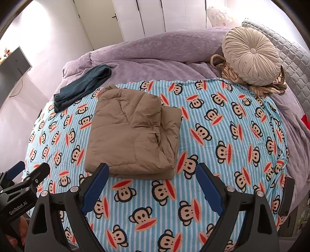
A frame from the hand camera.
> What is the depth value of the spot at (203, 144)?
38.7 cm.
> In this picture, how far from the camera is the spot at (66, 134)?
47.5 cm.
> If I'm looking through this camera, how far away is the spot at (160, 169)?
27.2 cm.
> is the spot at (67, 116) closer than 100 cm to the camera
Yes.
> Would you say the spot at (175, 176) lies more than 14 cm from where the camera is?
Yes.
